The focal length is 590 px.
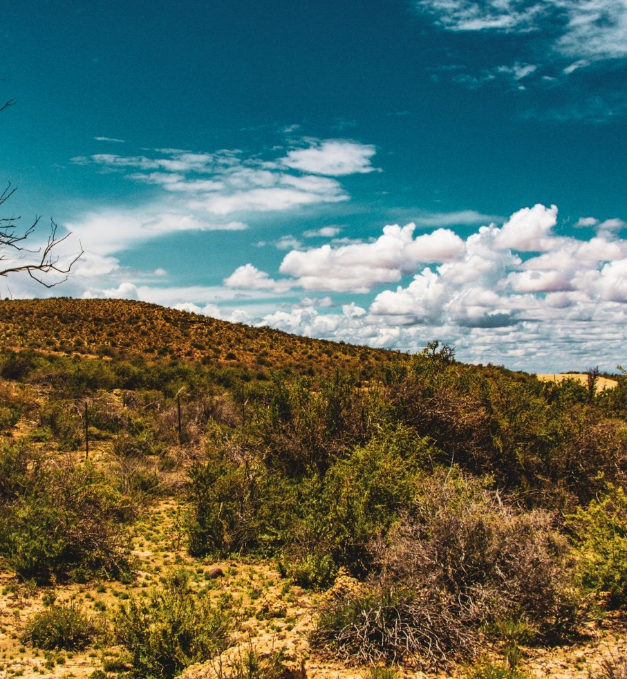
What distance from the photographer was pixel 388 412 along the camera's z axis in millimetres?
13939

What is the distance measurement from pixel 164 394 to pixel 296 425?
13.3 meters

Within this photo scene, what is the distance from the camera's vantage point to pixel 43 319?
47435 millimetres

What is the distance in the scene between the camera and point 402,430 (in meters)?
12.9

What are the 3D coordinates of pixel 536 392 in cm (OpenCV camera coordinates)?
(573, 133, 1596)

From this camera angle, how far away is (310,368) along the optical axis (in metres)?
40.4

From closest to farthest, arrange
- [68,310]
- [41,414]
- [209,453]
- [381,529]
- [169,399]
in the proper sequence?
[381,529] → [209,453] → [41,414] → [169,399] → [68,310]

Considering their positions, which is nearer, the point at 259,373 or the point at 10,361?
the point at 10,361

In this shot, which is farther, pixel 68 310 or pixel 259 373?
pixel 68 310

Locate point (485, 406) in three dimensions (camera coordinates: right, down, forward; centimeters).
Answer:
(380, 146, 1370)

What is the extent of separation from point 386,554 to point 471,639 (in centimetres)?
165

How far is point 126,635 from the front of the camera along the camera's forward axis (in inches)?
303

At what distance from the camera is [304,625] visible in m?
8.46

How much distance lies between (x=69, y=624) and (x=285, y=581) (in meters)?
3.58

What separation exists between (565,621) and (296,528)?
4.54 metres

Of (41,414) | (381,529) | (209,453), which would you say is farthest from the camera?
(41,414)

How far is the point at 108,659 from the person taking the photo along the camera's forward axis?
24.4 feet

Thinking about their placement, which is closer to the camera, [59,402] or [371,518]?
[371,518]

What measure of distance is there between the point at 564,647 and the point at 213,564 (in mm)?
5650

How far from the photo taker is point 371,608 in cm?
791

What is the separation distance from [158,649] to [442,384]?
8989 millimetres

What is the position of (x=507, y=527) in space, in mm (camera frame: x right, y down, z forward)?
(2726, 2664, 8932)

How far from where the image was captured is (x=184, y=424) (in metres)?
20.1
